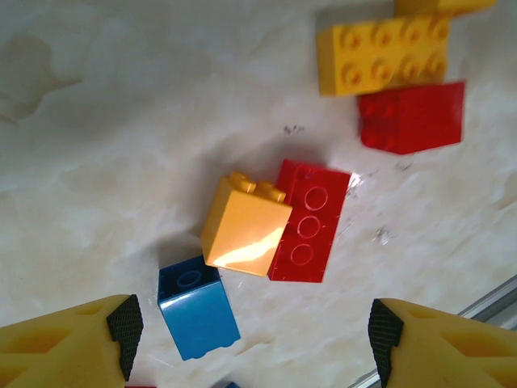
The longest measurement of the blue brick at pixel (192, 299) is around 4.8 cm.
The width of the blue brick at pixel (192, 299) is 3.1 cm.
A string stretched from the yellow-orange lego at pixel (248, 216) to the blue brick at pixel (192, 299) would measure 4.9 cm.
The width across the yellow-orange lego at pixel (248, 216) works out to 3.9 cm.
